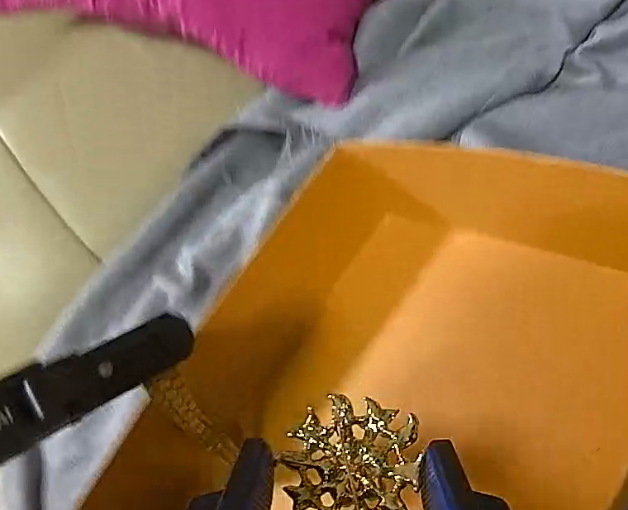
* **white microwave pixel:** White microwave not found
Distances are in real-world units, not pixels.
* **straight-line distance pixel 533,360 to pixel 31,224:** 41.8 cm
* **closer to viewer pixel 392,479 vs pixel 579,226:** Pixel 392,479
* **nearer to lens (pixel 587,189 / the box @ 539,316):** Pixel 587,189
